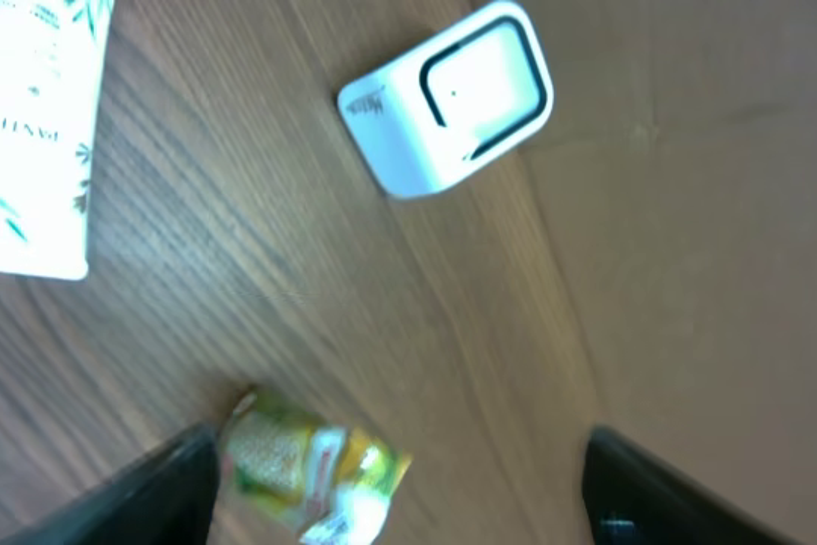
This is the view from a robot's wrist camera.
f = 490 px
Would a gripper starting at the right edge of the image have less or more risk of hitting the white toothpaste tube than one at the left edge? Answer: Less.
Pushed sideways the long way to the frame's border, which border does the white toothpaste tube hit, right or left? Answer: Right.
With image rows numbered from the top starting at zero, is the row number of the white toothpaste tube smaller than that of the yellow Pokka green tea packet at pixel (x=316, y=471)? Answer: Yes.
